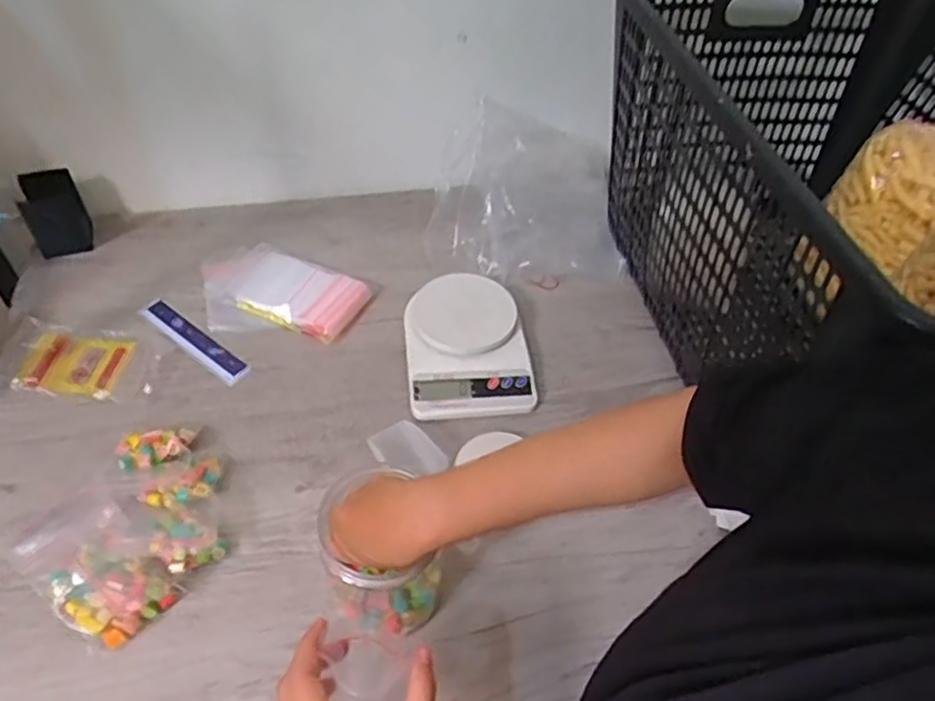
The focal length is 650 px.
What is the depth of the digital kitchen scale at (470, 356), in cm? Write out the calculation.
Edge pixels: (470, 272), (470, 417)
Physical size: about 15.5 cm
Size in the image = 417 - 272 = 145 px
Depth = focal length * physical size / size in the image = 650 * 15.5 / 145 = 69.5 cm
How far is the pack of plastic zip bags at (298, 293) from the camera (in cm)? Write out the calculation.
Edge pixels: (203, 276), (372, 295)
Physical size: about 19.6 cm
Size in the image = sqrt((372 - 203)^2 + (295 - 276)^2) = 170 px
Depth = focal length * physical size / size in the image = 650 * 19.6 / 170 = 74.9 cm
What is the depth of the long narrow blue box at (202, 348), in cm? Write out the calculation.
Edge pixels: (147, 306), (242, 378)
Physical size: about 13.0 cm
Size in the image = sqrt((242 - 147)^2 + (378 - 306)^2) = 119 px
Depth = focal length * physical size / size in the image = 650 * 13.0 / 119 = 71.0 cm
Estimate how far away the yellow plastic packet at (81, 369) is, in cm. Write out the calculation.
Edge pixels: (12, 386), (135, 342)
Physical size: about 13.4 cm
Size in the image = sqrt((135 - 12)^2 + (386 - 342)^2) = 131 px
Depth = focal length * physical size / size in the image = 650 * 13.4 / 131 = 66.5 cm
